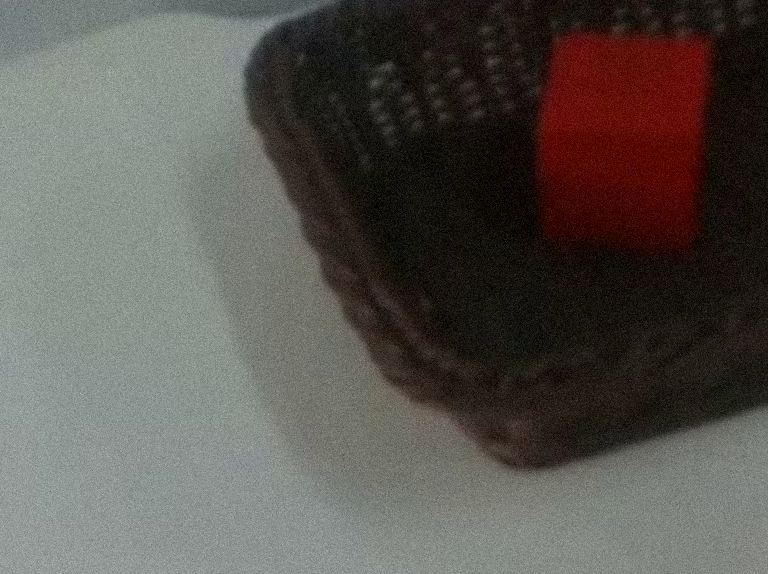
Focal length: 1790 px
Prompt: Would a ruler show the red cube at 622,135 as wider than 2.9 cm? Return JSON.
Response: {"result": true}

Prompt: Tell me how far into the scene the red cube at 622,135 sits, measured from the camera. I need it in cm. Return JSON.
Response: {"result_cm": 55.3}

